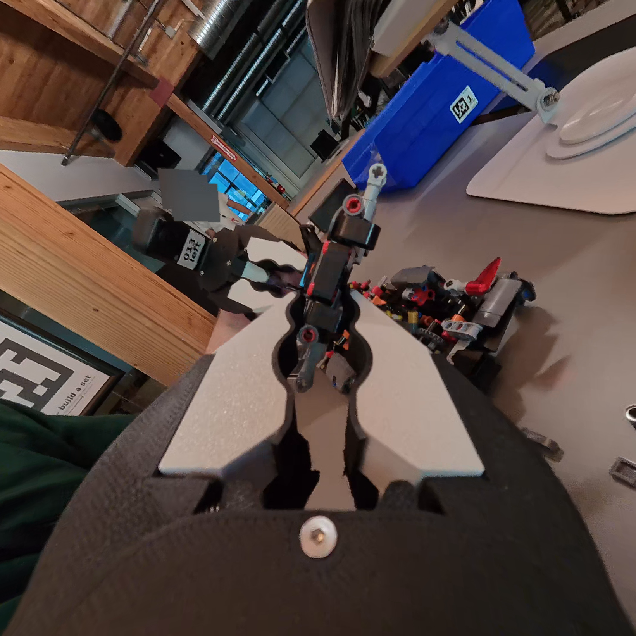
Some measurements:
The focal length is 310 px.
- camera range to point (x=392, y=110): 64.5 centimetres
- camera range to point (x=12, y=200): 69.5 centimetres
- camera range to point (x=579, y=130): 24.8 centimetres
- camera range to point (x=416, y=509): 5.7 centimetres
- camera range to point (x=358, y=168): 66.4 centimetres
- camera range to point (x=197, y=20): 372.6 centimetres
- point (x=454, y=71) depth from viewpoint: 45.7 centimetres
